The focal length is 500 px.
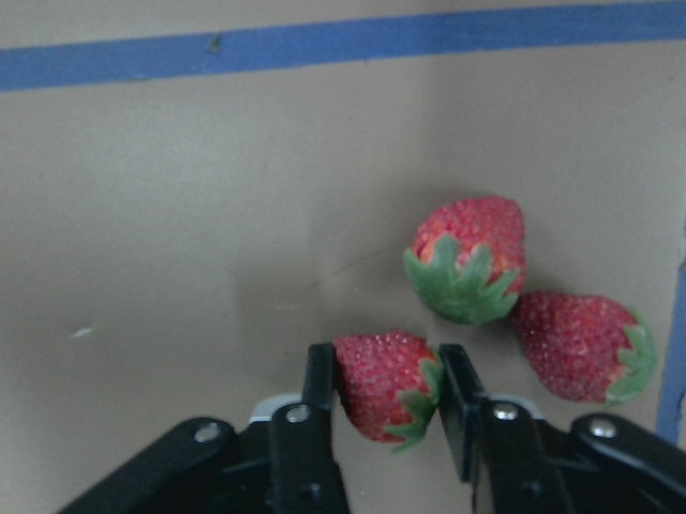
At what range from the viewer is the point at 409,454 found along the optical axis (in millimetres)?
171

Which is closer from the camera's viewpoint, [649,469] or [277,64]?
[649,469]

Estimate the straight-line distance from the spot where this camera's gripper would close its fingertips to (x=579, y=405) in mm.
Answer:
68

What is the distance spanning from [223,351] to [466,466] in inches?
3.04

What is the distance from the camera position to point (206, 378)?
15.5cm

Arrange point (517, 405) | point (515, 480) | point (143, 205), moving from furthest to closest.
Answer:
point (143, 205) → point (517, 405) → point (515, 480)

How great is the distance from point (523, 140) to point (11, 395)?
16.9 centimetres

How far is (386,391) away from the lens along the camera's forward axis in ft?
0.433

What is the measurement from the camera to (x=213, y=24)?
12.5 centimetres

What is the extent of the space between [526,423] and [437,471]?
0.075 m

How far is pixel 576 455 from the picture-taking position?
103 mm

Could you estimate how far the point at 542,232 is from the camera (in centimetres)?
14.9

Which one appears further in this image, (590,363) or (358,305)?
(358,305)

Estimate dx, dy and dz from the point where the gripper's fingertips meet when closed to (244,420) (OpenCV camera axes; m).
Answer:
(-0.046, 0.014, 0.002)

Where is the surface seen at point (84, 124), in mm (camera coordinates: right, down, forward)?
(-69, -34, 129)

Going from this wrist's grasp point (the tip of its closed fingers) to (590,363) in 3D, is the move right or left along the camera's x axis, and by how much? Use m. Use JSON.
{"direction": "right", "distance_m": 0.051}

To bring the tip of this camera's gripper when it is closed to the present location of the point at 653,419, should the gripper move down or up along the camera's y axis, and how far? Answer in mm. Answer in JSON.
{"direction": "down", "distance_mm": 19}

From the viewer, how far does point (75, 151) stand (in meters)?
0.131

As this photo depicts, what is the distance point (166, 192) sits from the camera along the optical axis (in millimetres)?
136

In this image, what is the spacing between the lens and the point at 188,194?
137mm

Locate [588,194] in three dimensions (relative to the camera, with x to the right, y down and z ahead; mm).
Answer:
(70, -18, 147)

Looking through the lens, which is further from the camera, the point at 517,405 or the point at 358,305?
the point at 358,305

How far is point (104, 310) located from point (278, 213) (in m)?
0.058

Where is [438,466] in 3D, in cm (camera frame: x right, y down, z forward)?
(3.0, 7.3, 17.4)

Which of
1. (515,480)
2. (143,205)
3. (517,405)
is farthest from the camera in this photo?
(143,205)

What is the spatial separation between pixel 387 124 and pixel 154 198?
0.218ft

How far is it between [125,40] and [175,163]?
0.032 metres
